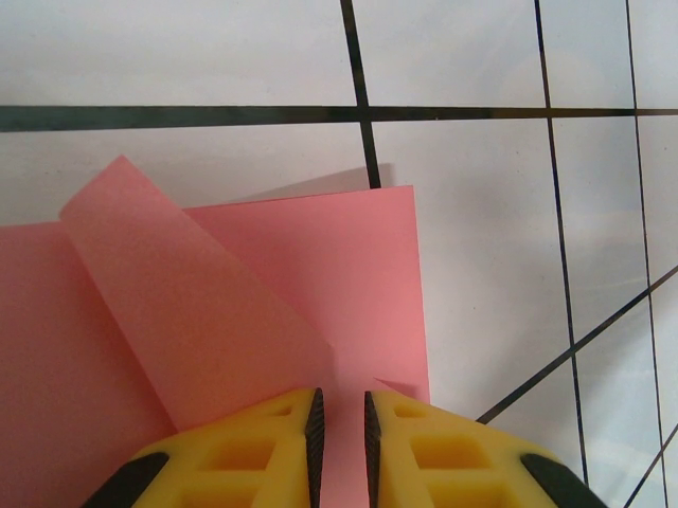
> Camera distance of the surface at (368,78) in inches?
4.3 inches
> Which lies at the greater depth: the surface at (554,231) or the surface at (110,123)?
the surface at (554,231)
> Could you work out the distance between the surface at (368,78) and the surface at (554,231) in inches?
4.2 inches
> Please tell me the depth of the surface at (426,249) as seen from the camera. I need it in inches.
4.8 inches
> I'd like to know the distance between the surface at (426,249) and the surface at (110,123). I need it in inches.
3.3 inches
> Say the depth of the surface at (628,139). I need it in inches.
8.6 inches
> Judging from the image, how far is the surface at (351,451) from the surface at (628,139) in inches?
8.7 inches
